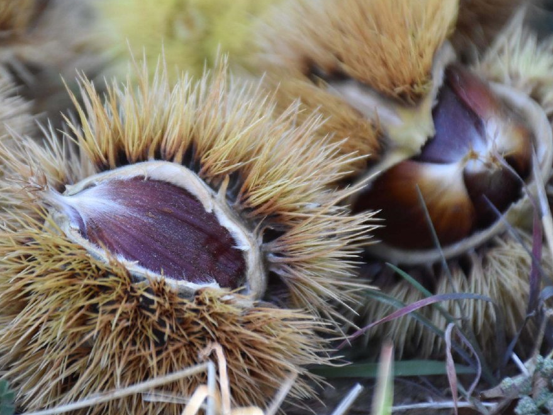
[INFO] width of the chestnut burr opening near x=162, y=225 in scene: 0.018 meters
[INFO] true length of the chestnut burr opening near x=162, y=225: 0.036 meters
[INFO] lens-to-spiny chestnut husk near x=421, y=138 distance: 0.194 meters
